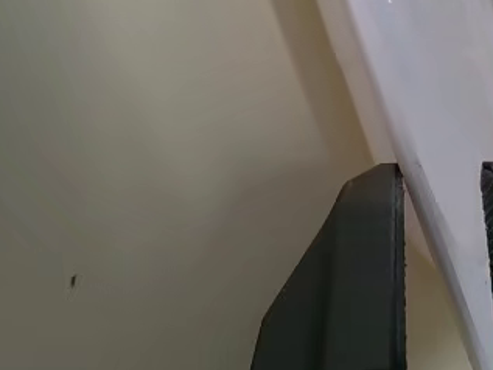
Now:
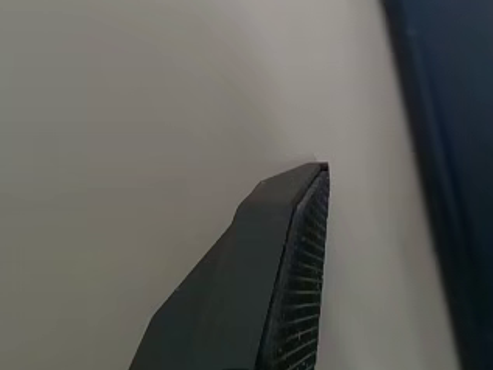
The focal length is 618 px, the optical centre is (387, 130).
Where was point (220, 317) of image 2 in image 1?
on the gripper
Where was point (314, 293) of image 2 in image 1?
on the gripper
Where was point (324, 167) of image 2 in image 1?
on the gripper
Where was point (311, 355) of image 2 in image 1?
on the gripper
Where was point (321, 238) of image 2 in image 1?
on the gripper
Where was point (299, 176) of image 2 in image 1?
on the gripper
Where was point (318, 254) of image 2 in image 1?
on the gripper
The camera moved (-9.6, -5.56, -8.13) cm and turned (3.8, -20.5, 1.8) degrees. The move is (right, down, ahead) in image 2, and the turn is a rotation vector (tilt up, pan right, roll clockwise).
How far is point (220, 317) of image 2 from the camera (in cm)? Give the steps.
In image 1: it moves with the camera, so can't triangulate
Depth by eye ≈ 6.4 cm
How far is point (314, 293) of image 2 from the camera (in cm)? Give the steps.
In image 1: it moves with the camera, so can't triangulate
Depth by eye ≈ 9.3 cm
